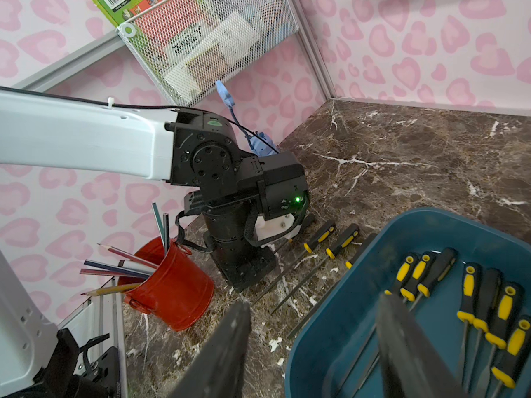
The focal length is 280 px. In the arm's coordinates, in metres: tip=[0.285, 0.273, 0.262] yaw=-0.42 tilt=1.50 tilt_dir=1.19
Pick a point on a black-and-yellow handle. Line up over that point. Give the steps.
Black-and-yellow handle: at (507, 368)
Spot straight below the gripper: below the image
Offset right in the image ≈ 0.082 m
Offset up in the image ≈ 0.065 m
Image right, in the arm's axes = (cos(yaw), sin(yaw)) = (cos(-0.42), sin(-0.42)) = (0.913, -0.408)
Image up, in the arm's axes = (-sin(yaw), cos(yaw)) = (0.408, 0.913)
Move = offset right · image right + offset up · image up = 0.082 · (0.913, -0.408) + 0.065 · (0.408, 0.913) = (0.101, 0.026) m
New position = tip + move = (0.285, 0.273) + (0.101, 0.026) = (0.386, 0.299) m
Length of the move = √(0.101² + 0.026²) = 0.104 m
Already lined up (within 0.02 m)? 0.104 ≥ 0.02, so no
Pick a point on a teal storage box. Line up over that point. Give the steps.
Teal storage box: at (428, 228)
Spot straight below the gripper: below the image
Offset right in the image ≈ 0.068 m
Offset up in the image ≈ 0.200 m
Image right, in the arm's axes = (cos(yaw), sin(yaw)) = (cos(-0.42), sin(-0.42)) = (0.913, -0.408)
Image up, in the arm's axes = (-sin(yaw), cos(yaw)) = (0.408, 0.913)
Move = offset right · image right + offset up · image up = 0.068 · (0.913, -0.408) + 0.200 · (0.408, 0.913) = (0.144, 0.155) m
New position = tip + move = (0.285, 0.273) + (0.144, 0.155) = (0.429, 0.428) m
Length of the move = √(0.144² + 0.155²) = 0.212 m
Already lined up (within 0.02 m)? 0.212 ≥ 0.02, so no
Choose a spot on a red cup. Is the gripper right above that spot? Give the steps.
Red cup: at (175, 294)
Spot straight below the gripper: below the image
Offset right in the image ≈ -0.311 m
Offset up in the image ≈ 0.209 m
Image right, in the arm's axes = (cos(yaw), sin(yaw)) = (cos(-0.42), sin(-0.42)) = (0.913, -0.408)
Image up, in the arm's axes = (-sin(yaw), cos(yaw)) = (0.408, 0.913)
Move = offset right · image right + offset up · image up = -0.311 · (0.913, -0.408) + 0.209 · (0.408, 0.913) = (-0.199, 0.318) m
New position = tip + move = (0.285, 0.273) + (-0.199, 0.318) = (0.086, 0.591) m
Length of the move = √((-0.199)² + 0.318²) = 0.375 m
Lined up (within 0.02 m)? 0.375 ≥ 0.02, so no
